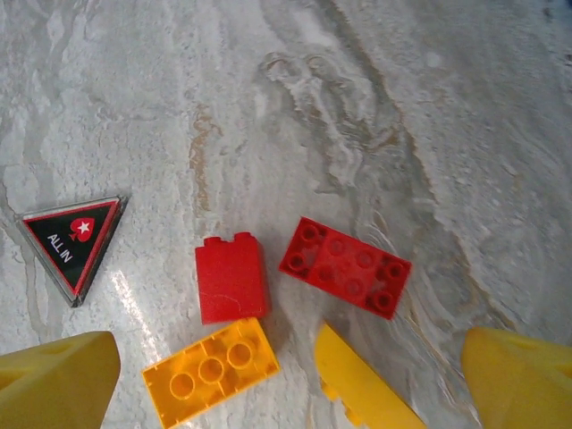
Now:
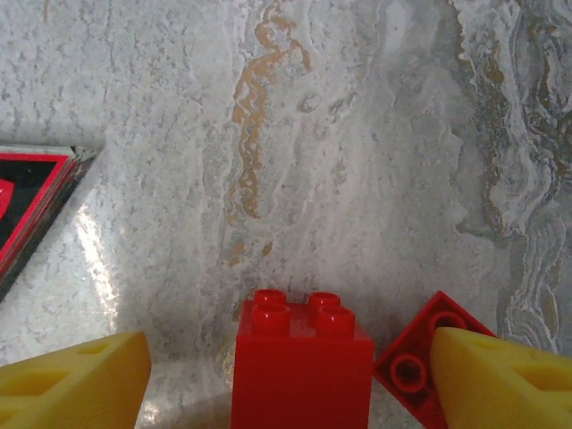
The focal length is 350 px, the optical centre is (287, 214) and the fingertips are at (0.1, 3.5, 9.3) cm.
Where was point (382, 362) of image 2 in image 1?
[282, 261]
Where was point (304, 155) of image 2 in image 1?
[227, 175]
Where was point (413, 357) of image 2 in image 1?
[297, 253]
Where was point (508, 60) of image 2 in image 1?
[321, 104]
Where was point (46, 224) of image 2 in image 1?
[109, 237]
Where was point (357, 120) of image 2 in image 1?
[250, 152]
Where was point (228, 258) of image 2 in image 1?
[199, 234]
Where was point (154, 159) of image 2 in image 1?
[155, 195]
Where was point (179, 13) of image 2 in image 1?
[157, 127]
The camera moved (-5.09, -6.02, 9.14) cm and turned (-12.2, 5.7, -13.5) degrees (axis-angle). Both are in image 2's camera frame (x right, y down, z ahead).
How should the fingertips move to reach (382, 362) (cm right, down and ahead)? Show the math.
In image 1: (282, 261)
Lens distortion: small
Corrected for the turn = (282, 261) rotated by (12.2, -5.7, 13.5) degrees = (245, 180)
Parallax in y = 180 - 362 = -182 px
Pixels from centre = 180 - 214 = -34 px
Depth = (focal length * move down - pixels from centre * move ahead) / parallax = (350 * (-6.02) - (-34) * 9.14) / (-182) = (-2107 - (-310.76)) / (-182) = -1796.24 / (-182) = 9.9 cm
Right of the camera = (x - centre x) * depth / focal length = (382 - 287) * 9.9 / 350 = 2.7 cm
Down from the camera = (y - centre y) * depth / focal length = (362 - 214) * 9.9 / 350 = 4.2 cm
From the fingertips = (right, down, depth) - fingertips = (2.7, 4.2, 9.9) - (0.1, 3.5, 9.3) = (2.6, 0.7, 0.6) cm
Between the fingers? maybe
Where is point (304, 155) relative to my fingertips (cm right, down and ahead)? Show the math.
In image 1: (227, 175)
Lens distortion: small
Corrected for the turn = (227, 175) rotated by (12.2, -5.7, 13.5) degrees = (207, 77)
Parallax in x = 207 - 304 = -97 px
Pixels from centre = 207 - 287 = -80 px
Depth = (focal length * move right - pixels from centre * move ahead) / parallax = (350 * (-5.09) - (-80) * 9.14) / (-97) = (-1781.5 - (-731.2)) / (-97) = -1050.3 / (-97) = 10.8 cm
Right of the camera = (x - centre x) * depth / focal length = (304 - 287) * 10.8 / 350 = 0.5 cm
Down from the camera = (y - centre y) * depth / focal length = (155 - 214) * 10.8 / 350 = -1.8 cm
From the fingertips = (right, down, depth) - fingertips = (0.5, -1.8, 10.8) - (0.1, 3.5, 9.3) = (0.4, -5.3, 1.5) cm
Between the fingers? no
